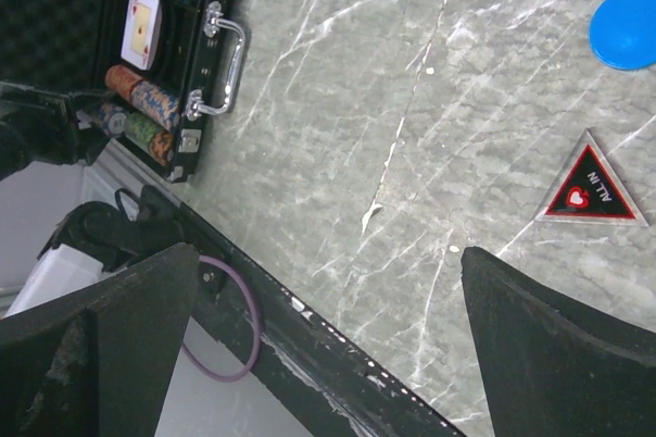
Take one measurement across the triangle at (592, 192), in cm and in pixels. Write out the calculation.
Real span ≈ 5.1 cm
Endpoints: (548, 221), (617, 177)
Apparent span = √((617 − 548)² + (221 − 177)²) = 82 px
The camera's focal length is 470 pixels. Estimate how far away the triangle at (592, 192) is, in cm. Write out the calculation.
Depth = focal length × real span / apparent span = 470 × 5.1 / 82 = 29.2 cm
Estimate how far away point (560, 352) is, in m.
0.079
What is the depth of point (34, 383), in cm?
7.3
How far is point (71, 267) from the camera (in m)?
0.478
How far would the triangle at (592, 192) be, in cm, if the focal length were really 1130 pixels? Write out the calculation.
Depth = focal length × real span / apparent span = 1130 × 5.1 / 82 = 70.3 cm
